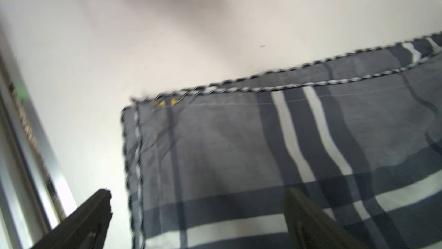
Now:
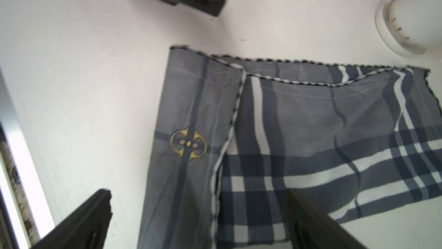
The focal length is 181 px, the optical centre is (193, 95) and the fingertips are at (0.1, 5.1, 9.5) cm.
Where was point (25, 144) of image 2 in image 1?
[71, 194]
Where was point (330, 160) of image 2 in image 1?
[429, 162]
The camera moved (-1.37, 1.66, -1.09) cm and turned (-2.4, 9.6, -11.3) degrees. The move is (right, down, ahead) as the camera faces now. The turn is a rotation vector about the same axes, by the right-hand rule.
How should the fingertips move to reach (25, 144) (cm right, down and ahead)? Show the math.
Same point in image 1: (71, 194)
Lens distortion: small
With the camera's turn undone = (71, 194) rotated by (2.4, -9.6, 11.3) degrees = (4, 166)
Shift in y = 166 - 144 = 22 px
Pixels from centre = 166 - 95 = 71 px
Depth = (focal length · move down - pixels from centre · move ahead) / shift = (181 · 1.66 - 71 · (-1.09)) / 22 = (300.46 - (-77.39)) / 22 = 377.85 / 22 = 17.2 cm
Right of the camera ≈ -16.1 cm
Down from the camera ≈ 4.3 cm
Offset = (right, down, depth) - fingertips = (-16.1, 4.3, 17.2) - (0.1, 5.1, 9.5) = (-16.2, -0.8, 7.7) cm
If I closed now, would that point be between the fingertips? no
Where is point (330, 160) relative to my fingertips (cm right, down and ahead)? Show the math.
Same point in image 1: (429, 162)
Lens distortion: small, but non-square pixels can throw off triangulation
Depth ≈ 25.0 cm
Right of the camera ≈ 19.0 cm
Down from the camera ≈ 8.4 cm
Offset = (right, down, depth) - fingertips = (19.0, 8.4, 25.0) - (0.1, 5.1, 9.5) = (18.9, 3.3, 15.5) cm
If I closed now, would that point be between the fingertips? no
